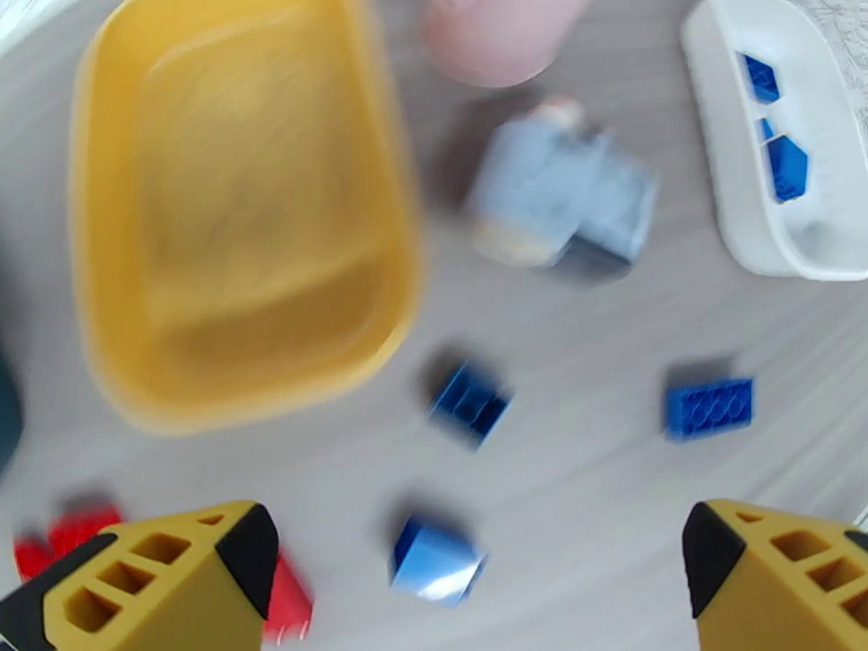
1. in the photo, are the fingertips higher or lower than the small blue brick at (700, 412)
Lower
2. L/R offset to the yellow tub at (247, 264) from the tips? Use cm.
11.7cm to the left
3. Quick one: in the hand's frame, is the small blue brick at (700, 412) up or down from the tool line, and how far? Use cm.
9.6cm down
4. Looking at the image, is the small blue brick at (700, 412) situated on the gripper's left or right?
Right
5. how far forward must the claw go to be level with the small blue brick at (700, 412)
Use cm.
15.3cm
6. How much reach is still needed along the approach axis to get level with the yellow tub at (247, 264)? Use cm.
16.5cm
